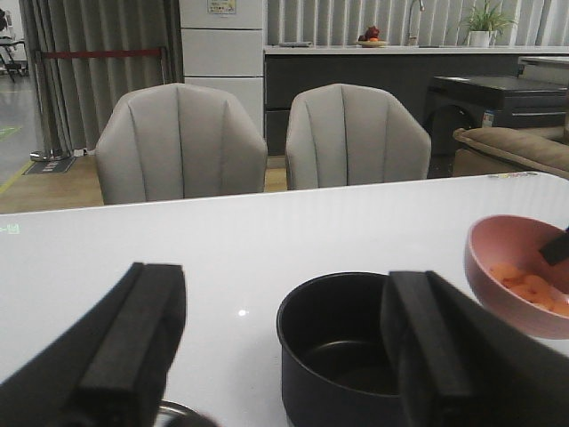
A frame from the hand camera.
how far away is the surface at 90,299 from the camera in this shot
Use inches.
Seen from the camera, the surface at 90,299 lies at a depth of 22.2 in.

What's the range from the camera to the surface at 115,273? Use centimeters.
The surface at 115,273 has a depth from the camera of 62.2 cm.

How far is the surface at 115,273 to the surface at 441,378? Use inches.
The distance of the surface at 115,273 from the surface at 441,378 is about 24.1 in.

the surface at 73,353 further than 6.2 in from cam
No.

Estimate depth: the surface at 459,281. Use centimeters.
The surface at 459,281 appears at a camera distance of 61.4 cm.

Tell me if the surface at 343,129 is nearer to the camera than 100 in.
Yes.

